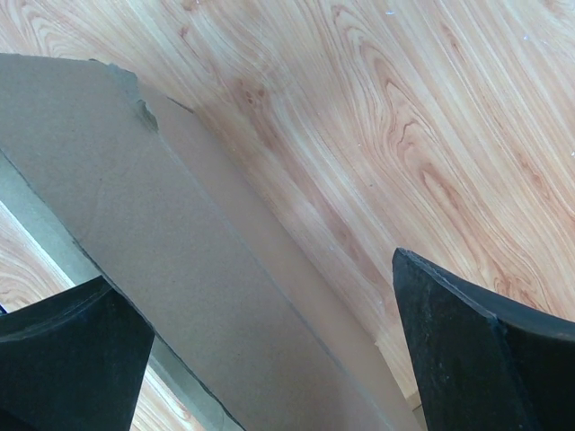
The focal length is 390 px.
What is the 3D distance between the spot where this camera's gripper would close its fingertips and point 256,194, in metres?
0.178

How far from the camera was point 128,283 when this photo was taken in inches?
3.70

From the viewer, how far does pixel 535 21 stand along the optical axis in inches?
13.42

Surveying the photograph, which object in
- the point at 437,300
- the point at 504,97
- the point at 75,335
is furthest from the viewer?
the point at 504,97

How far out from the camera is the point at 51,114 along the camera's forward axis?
0.102 metres

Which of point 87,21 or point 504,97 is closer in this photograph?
point 87,21

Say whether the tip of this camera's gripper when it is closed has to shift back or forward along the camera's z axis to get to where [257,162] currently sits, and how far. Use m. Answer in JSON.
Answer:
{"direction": "forward", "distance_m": 0.176}

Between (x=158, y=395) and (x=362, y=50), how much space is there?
348mm

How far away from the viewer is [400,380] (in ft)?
1.193

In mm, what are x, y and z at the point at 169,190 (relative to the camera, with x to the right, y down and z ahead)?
(-39, -8, 128)

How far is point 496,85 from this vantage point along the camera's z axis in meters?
0.343

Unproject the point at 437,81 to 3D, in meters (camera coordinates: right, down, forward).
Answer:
(0.130, -0.117, 0.336)

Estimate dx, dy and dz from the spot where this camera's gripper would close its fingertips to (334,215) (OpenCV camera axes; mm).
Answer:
(50, -18, 189)

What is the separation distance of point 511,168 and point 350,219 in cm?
15.7

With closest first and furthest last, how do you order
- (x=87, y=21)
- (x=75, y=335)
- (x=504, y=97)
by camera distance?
(x=75, y=335) < (x=87, y=21) < (x=504, y=97)

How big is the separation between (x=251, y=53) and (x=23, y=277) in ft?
0.868

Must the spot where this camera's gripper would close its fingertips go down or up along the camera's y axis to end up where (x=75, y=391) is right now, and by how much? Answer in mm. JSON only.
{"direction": "down", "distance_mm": 22}

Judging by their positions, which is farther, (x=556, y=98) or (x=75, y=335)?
(x=556, y=98)

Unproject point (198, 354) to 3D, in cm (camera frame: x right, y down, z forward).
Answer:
(-2.3, 3.6, 9.9)

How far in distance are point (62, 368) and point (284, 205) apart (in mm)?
260

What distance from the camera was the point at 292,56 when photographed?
31.9 centimetres

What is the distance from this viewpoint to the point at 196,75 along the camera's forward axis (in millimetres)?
312

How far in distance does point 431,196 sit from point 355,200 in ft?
0.231

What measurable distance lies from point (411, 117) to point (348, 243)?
0.124 meters

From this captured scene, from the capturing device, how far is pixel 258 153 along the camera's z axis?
1.066 feet

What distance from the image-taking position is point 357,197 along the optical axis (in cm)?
33.9

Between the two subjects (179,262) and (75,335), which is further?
(179,262)
